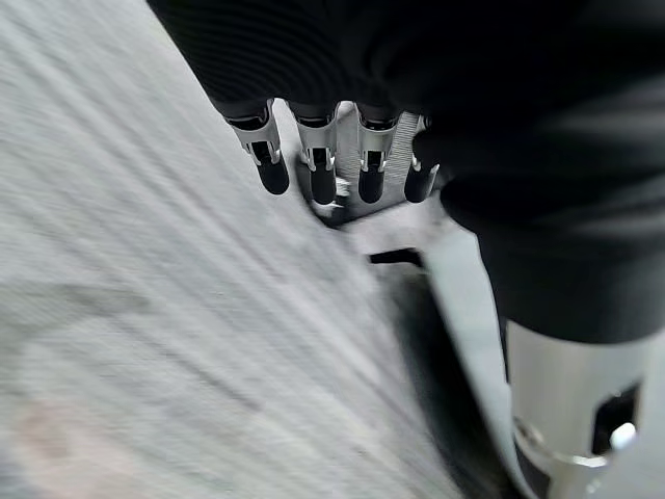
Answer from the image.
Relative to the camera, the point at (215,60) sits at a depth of 0.075 m.
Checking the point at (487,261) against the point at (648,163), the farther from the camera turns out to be the point at (487,261).
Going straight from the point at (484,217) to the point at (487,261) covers 0.014 m.
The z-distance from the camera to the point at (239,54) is 0.072 m.
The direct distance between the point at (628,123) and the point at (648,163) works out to 0.007 m.
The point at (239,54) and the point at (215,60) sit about 0.007 m from each other.
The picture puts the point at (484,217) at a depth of 0.062 m.
